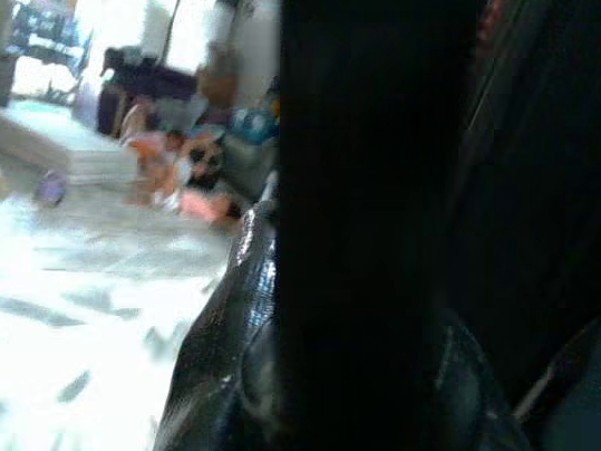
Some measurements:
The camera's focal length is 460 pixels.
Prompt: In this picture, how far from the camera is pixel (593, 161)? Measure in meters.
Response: 0.840 meters

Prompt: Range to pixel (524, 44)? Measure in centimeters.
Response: 72.5 centimeters

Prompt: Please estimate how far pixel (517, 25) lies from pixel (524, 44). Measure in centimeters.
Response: 3.6 centimeters

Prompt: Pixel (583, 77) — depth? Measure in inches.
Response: 30.4 inches

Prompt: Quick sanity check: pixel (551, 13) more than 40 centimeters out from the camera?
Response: Yes

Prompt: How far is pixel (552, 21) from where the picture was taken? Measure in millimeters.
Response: 728 millimeters

